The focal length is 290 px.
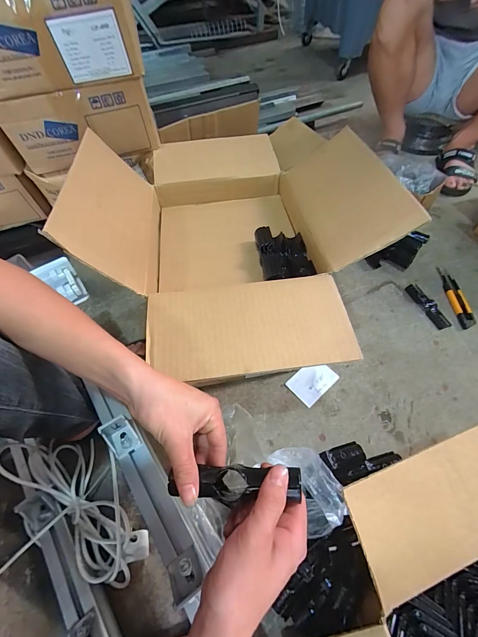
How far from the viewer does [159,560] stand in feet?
1.50

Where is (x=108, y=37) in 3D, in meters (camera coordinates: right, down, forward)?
(-0.213, -0.461, 0.476)

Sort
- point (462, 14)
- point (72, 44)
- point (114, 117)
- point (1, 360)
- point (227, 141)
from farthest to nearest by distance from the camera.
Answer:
point (462, 14), point (227, 141), point (114, 117), point (72, 44), point (1, 360)

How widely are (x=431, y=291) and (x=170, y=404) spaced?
722 millimetres

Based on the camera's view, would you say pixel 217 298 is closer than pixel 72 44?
Yes

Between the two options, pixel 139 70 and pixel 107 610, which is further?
pixel 139 70

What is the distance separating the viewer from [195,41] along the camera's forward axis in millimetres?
2062

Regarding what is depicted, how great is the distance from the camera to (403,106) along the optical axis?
962 millimetres

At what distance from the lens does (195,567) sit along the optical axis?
1.084 feet

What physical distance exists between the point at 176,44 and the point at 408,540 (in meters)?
2.73

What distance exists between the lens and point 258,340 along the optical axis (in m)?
0.36

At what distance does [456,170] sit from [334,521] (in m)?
1.08

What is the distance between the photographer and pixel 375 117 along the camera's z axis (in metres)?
1.27

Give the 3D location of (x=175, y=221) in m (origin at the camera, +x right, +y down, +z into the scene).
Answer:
(-0.135, -0.205, 0.614)

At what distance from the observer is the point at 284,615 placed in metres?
0.40

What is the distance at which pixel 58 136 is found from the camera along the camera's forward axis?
57.5 centimetres

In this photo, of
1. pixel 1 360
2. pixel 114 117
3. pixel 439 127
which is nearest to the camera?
pixel 1 360

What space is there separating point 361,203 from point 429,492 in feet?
1.31

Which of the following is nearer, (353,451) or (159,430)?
(159,430)

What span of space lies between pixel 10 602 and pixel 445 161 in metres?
1.49

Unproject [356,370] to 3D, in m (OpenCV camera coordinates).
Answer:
(0.254, 0.113, 0.629)

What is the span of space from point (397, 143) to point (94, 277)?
3.501 ft

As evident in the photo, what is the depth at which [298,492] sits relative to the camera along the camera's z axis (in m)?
0.27
